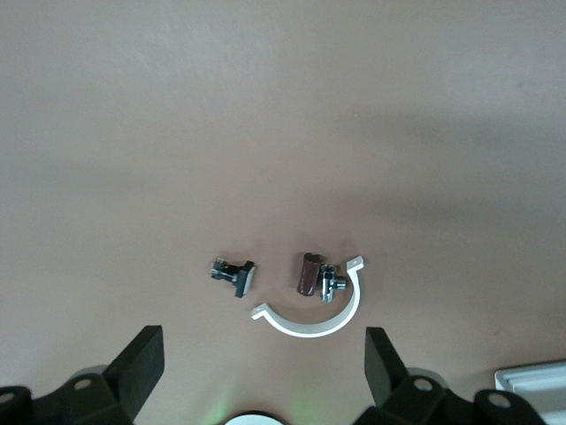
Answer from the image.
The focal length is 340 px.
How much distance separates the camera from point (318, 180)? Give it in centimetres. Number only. 48.3
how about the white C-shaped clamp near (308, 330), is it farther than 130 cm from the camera no
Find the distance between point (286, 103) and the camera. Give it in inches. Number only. 17.6
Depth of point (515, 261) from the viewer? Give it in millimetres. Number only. 511
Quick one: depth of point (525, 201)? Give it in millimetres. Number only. 477
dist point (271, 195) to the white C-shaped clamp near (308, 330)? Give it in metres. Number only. 0.236
